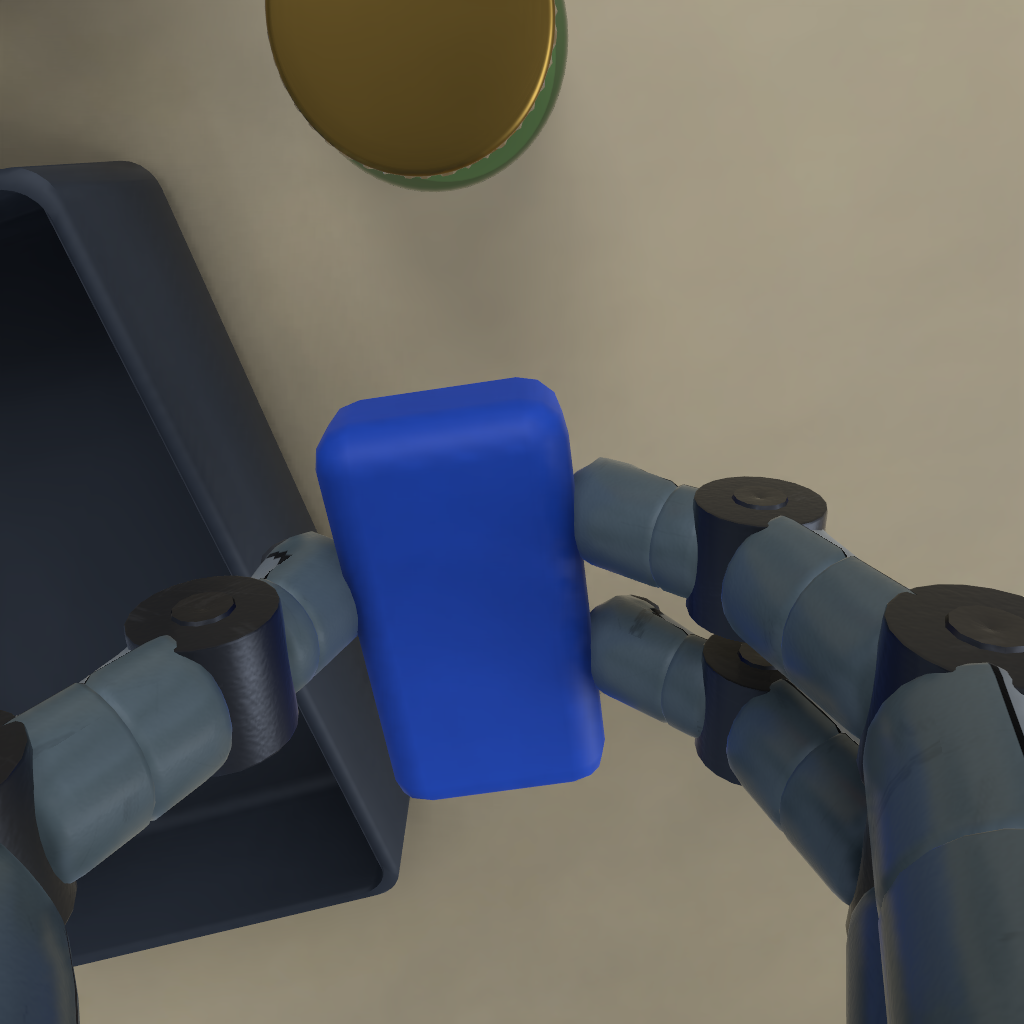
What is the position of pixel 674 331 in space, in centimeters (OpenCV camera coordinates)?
(4.0, -4.4, 20.4)

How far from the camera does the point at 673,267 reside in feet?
0.648

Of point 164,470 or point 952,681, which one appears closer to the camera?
point 952,681

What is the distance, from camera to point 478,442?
10.8cm

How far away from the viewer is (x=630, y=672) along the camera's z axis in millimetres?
120

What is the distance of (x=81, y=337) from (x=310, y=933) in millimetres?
210

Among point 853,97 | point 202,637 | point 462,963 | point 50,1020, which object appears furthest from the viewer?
point 462,963

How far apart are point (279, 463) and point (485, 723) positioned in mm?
108

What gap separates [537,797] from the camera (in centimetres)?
26.4

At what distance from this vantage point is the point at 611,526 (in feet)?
0.366

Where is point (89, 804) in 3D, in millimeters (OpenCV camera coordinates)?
(-42, 29, 82)

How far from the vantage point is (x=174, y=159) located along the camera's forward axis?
0.614ft

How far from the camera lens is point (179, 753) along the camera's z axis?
0.091 meters

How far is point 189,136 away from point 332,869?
18.3 cm

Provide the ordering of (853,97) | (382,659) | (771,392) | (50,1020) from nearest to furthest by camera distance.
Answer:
1. (50,1020)
2. (382,659)
3. (853,97)
4. (771,392)

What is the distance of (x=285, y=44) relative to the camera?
0.383 ft

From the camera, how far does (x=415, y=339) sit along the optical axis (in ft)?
0.669

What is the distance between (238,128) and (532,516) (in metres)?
0.129

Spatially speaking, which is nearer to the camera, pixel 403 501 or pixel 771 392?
pixel 403 501

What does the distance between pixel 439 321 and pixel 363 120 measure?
0.270 ft

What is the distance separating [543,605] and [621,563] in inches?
0.51

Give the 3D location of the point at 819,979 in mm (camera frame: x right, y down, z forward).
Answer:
(111, 168, 300)

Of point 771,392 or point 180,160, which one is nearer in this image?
point 180,160
